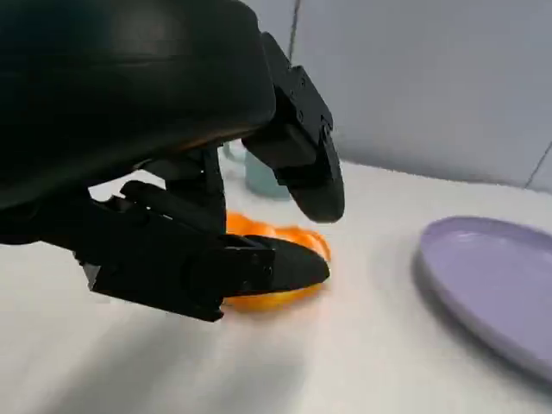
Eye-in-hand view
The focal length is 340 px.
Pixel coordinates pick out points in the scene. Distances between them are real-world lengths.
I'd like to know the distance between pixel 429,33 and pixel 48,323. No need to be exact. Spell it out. five hundred forty-two millimetres
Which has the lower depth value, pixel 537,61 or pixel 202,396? pixel 202,396
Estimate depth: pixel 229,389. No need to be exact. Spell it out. one hundred eighty-one millimetres
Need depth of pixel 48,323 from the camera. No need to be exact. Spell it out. two hundred three millimetres
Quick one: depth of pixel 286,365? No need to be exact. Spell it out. one hundred ninety-eight millimetres
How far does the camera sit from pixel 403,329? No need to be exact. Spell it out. two hundred thirty-one millimetres
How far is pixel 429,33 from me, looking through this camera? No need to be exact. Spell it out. four hundred seventy-two millimetres
